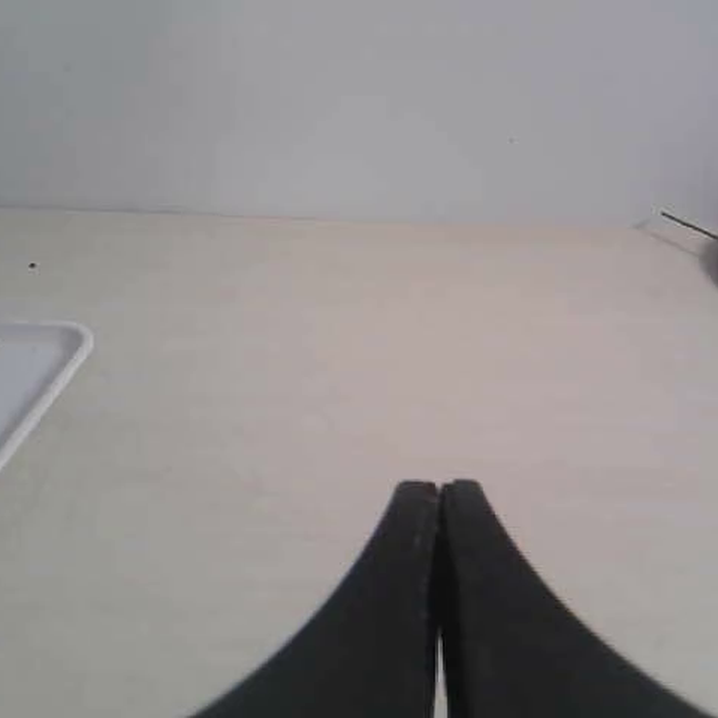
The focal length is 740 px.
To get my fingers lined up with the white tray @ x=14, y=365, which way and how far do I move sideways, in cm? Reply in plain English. Should be 25.1 cm left.
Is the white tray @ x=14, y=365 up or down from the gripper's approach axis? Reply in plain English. Move down.
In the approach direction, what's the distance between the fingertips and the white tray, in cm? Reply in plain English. Roughly 31.5 cm.
